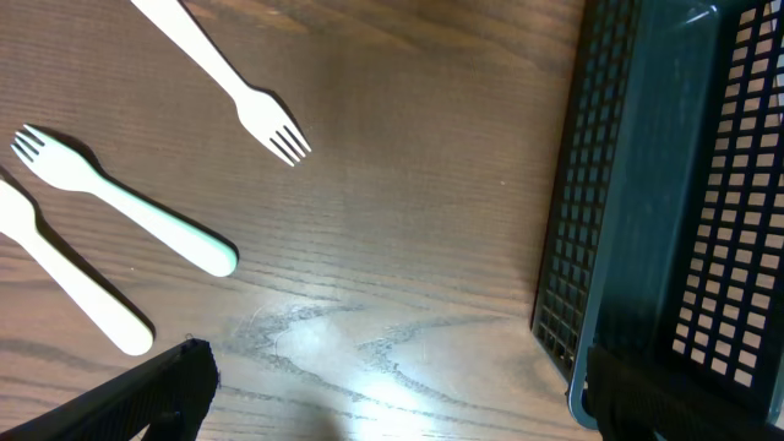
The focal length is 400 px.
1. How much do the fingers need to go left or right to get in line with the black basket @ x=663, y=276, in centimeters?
Around 20.5 centimeters to the right.
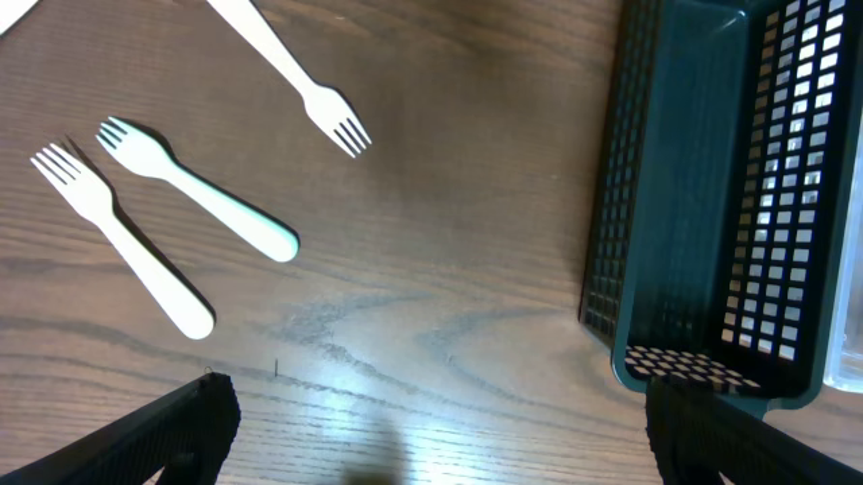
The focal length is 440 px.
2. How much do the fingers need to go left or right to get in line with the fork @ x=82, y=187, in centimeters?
Around 24.2 centimeters to the left.
